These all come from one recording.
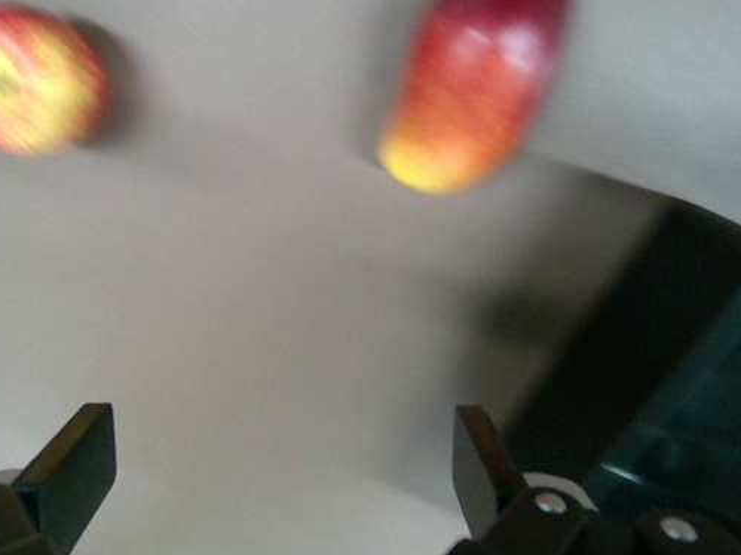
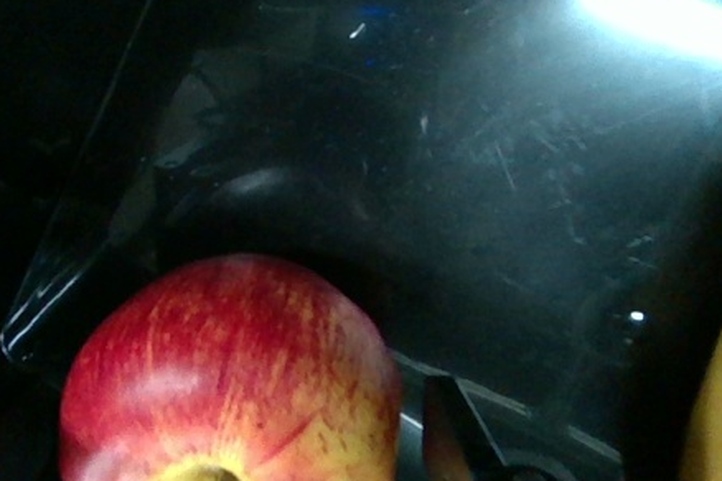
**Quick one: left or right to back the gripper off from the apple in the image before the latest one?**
right

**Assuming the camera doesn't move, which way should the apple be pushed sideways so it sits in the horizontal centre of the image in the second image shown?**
right

